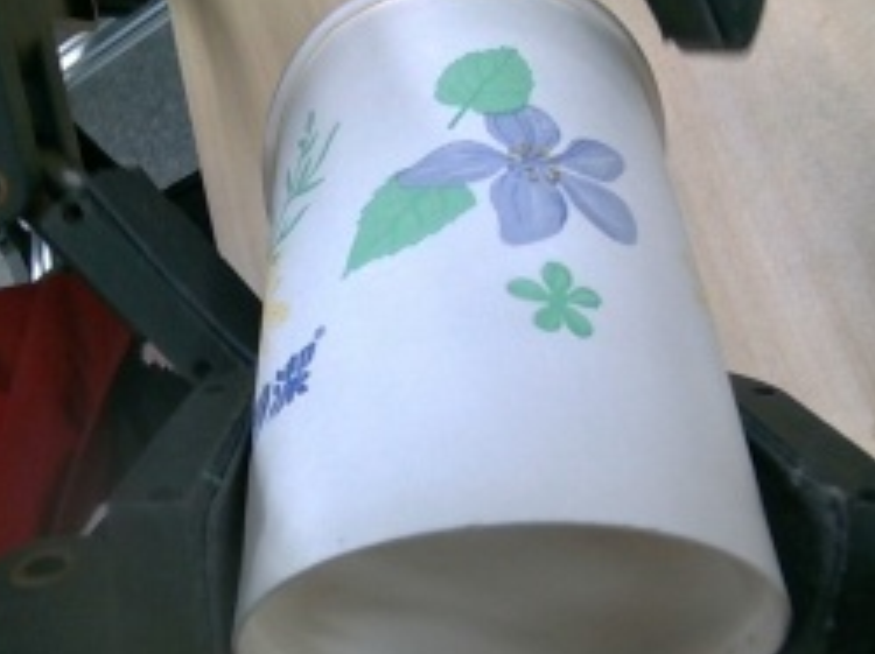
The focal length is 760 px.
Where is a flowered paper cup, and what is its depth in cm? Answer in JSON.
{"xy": [512, 592], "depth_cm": 6.0}
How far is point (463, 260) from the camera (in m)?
0.065
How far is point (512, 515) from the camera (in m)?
0.051
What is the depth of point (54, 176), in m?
0.103
